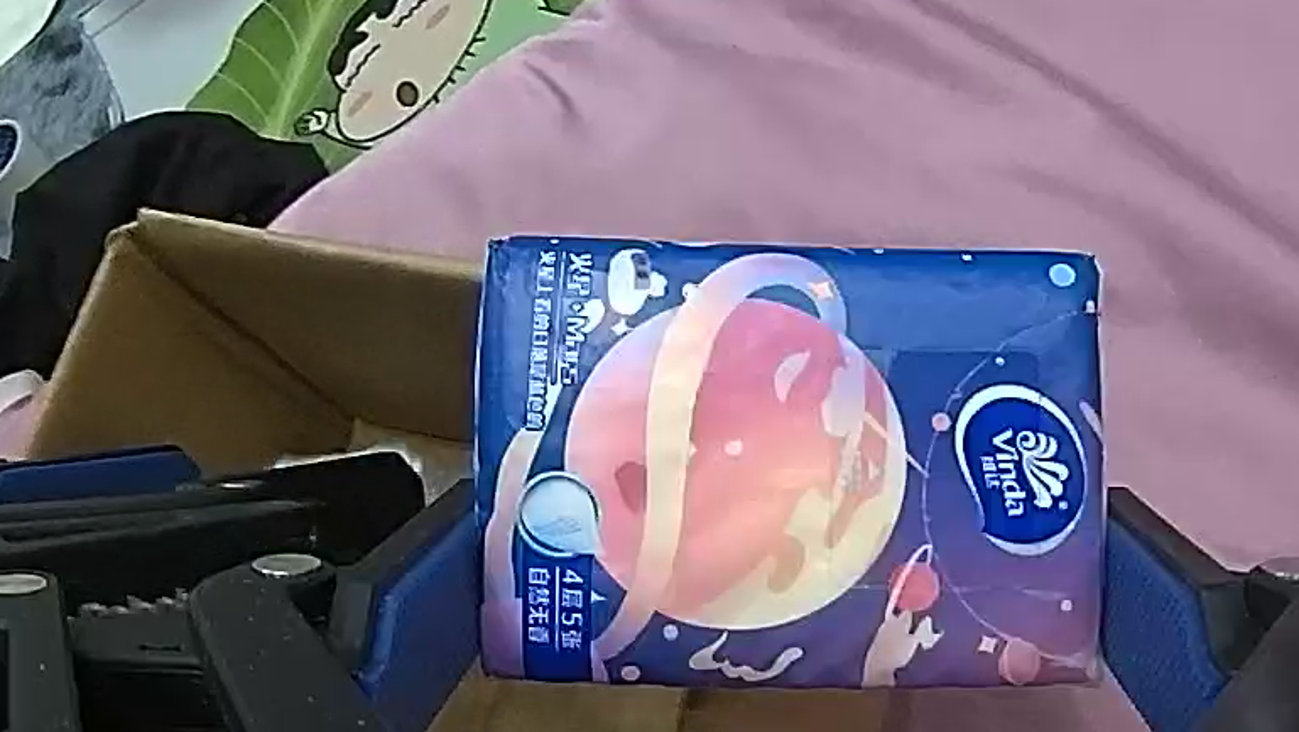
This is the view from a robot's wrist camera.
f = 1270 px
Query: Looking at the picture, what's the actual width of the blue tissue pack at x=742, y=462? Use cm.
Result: Around 4.4 cm, I'd say.
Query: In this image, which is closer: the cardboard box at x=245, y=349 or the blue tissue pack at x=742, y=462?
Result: The blue tissue pack, it seems.
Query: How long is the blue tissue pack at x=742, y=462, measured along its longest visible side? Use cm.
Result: About 6.4 cm.
